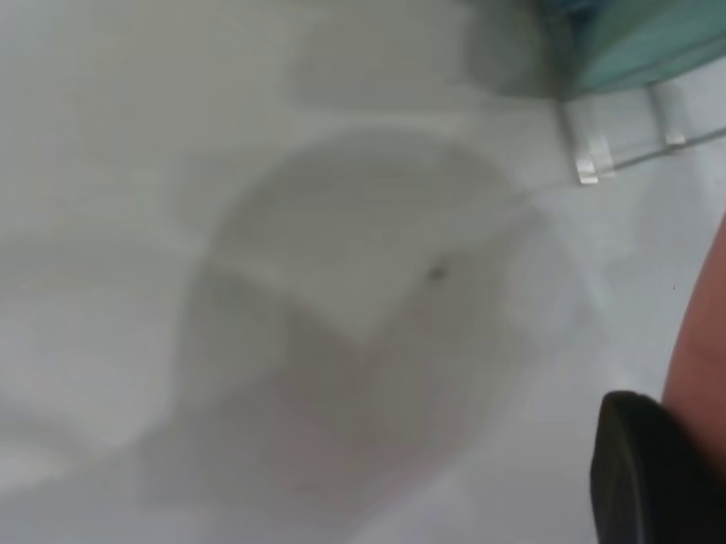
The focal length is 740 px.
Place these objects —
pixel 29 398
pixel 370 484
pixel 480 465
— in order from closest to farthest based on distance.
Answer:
1. pixel 29 398
2. pixel 370 484
3. pixel 480 465

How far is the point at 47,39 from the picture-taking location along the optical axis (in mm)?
195

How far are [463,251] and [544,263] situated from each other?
4.7 centimetres

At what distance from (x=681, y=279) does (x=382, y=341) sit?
19.5cm

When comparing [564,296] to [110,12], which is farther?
[564,296]

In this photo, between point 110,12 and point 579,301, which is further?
point 579,301

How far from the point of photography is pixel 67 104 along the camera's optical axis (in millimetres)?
195

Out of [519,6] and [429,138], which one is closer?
[429,138]

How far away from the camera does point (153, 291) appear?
0.20m

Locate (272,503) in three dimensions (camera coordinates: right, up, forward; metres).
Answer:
(-0.026, -0.066, 0.212)

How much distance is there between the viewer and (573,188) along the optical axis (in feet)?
1.06

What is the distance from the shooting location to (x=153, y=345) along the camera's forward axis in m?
0.20

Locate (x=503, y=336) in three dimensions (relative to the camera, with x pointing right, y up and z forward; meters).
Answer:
(0.053, -0.024, 0.281)

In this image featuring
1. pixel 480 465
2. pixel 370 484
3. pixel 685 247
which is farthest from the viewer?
pixel 685 247

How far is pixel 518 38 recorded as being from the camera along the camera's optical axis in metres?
0.31

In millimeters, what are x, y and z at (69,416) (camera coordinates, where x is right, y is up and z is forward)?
(-71, -35, 183)

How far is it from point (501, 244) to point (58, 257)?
164mm

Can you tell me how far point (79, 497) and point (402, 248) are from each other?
128mm

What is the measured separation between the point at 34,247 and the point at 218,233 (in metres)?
0.05

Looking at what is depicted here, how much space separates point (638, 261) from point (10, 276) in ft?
0.88

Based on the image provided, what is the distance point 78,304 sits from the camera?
0.19m

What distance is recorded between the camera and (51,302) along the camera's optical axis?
0.607ft

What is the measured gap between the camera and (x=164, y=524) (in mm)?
193
